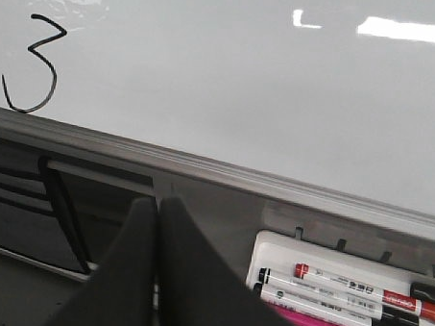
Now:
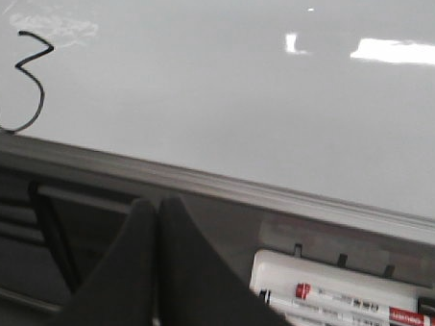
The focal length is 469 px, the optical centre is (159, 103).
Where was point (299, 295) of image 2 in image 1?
[297, 275]
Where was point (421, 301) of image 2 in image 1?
[414, 286]
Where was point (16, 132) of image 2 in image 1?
[29, 112]
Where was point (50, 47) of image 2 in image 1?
[63, 32]
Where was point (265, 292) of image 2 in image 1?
[265, 270]
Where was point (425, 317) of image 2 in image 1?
[417, 301]
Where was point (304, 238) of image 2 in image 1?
[306, 222]
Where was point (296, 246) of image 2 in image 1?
[297, 229]
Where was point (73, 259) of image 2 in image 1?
[79, 227]
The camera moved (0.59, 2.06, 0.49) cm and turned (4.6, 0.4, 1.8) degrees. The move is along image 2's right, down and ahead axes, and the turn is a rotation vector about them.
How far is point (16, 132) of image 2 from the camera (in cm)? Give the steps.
Same point in image 1: (29, 112)
Lens distortion: small
Without the rotation = (29, 112) rotated by (-4.6, -0.4, -1.8) degrees = (26, 154)
Disparity in y = 154 − 132 = 22 px
Pixels from centre = 154 − 103 = 51 px
Depth = (focal length × move down − pixels from centre × move ahead) / disparity = (469 × 2.06 − 51 × 0.49) / 22 = (966.14 − 24.99) / 22 = 941.15 / 22 = 42.8 cm
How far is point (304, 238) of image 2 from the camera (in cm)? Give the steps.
Same point in image 1: (306, 222)
Lens distortion: small
Without the rotation = (306, 222) rotated by (-4.6, -0.4, -1.8) degrees = (310, 258)
Disparity in y = 258 − 238 = 20 px
Pixels from centre = 258 − 103 = 155 px
Depth = (focal length × move down − pixels from centre × move ahead) / disparity = (469 × 2.06 − 155 × 0.49) / 20 = (966.14 − 75.95) / 20 = 890.19 / 20 = 44.5 cm
